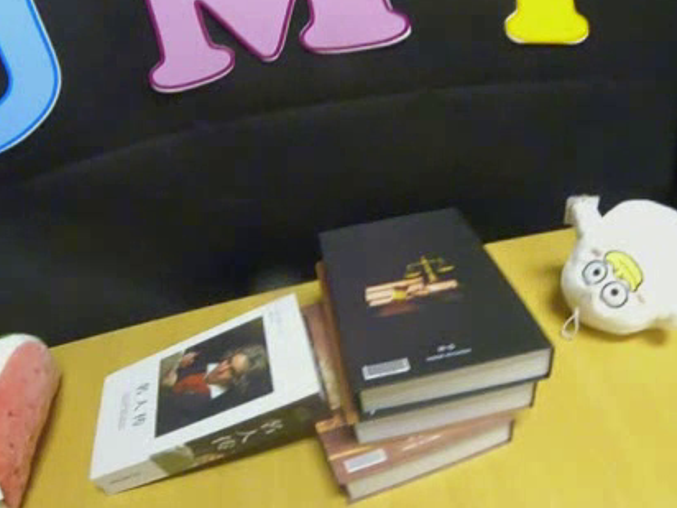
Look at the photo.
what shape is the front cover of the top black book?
Rectangular
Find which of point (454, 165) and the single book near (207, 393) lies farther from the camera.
Point (454, 165)
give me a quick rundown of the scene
A yellowish tabletop holds a stack of thick books, with a white book that has a portrait on its cover leaning against it. A white plush-looking item with a cartoon face is on the right, and part of a pink and white soft item shows on the left. Behind it all is a black backdrop with large colorful letters.
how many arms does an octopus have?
An octopus has eight arms.
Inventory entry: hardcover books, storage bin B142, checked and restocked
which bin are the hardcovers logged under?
The hardcovers are logged under bin B142.
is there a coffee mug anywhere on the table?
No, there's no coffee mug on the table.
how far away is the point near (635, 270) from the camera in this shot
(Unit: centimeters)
51.3 centimeters
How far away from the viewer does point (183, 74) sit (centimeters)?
66.9 centimeters
